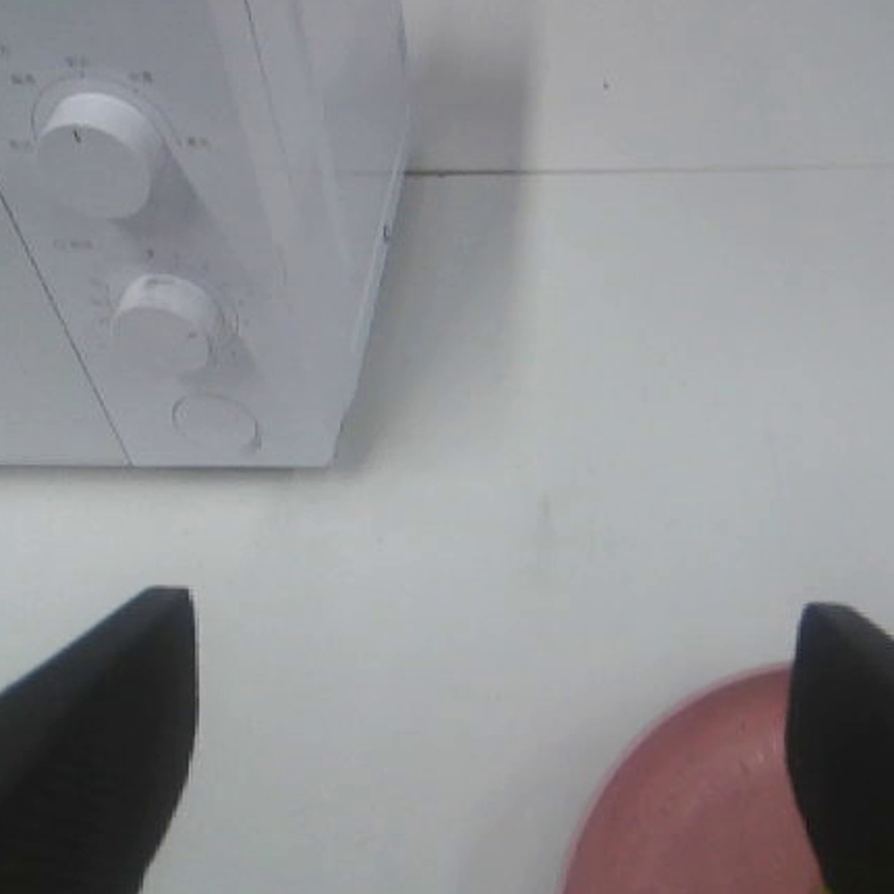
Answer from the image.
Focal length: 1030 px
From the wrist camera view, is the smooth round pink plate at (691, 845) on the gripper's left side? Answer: No.
